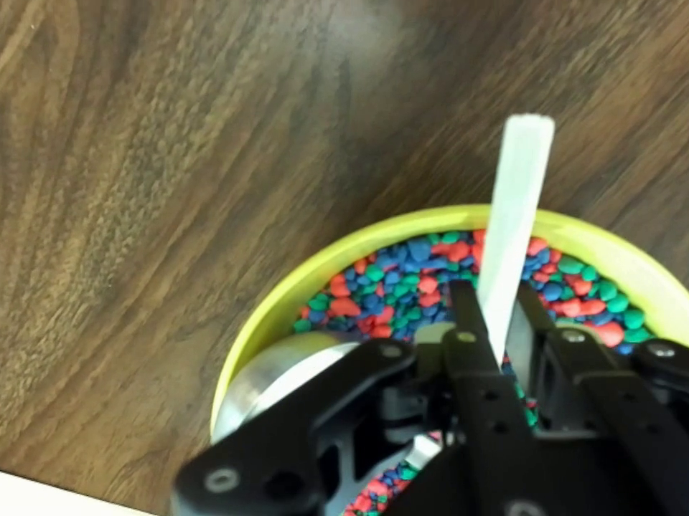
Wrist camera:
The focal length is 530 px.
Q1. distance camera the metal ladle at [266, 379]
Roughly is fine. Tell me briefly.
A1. The metal ladle at [266, 379] sits 154 millimetres from the camera.

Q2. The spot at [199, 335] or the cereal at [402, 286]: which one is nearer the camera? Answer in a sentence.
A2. Of the spot at [199, 335] and the cereal at [402, 286], nearest the camera position is the cereal at [402, 286].

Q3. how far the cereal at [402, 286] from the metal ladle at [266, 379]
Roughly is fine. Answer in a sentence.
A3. Going straight from the cereal at [402, 286] to the metal ladle at [266, 379] covers 65 millimetres.

